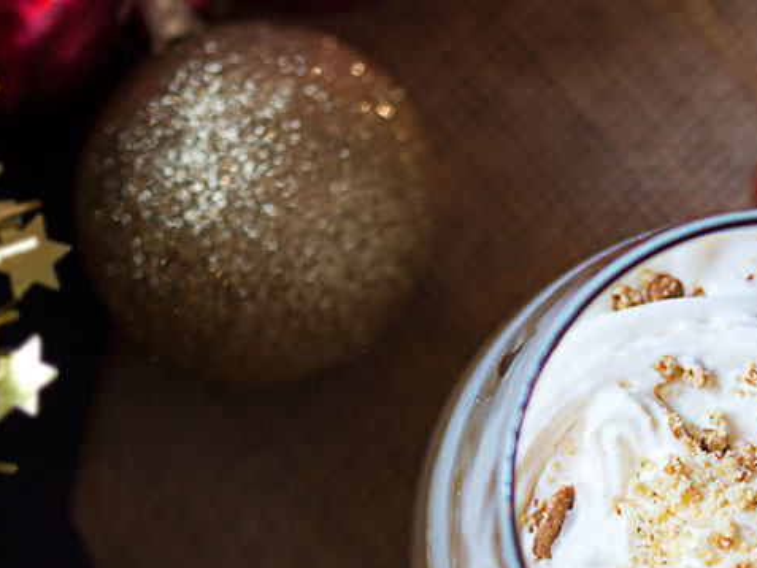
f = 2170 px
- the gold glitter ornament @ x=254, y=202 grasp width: 5.8 cm
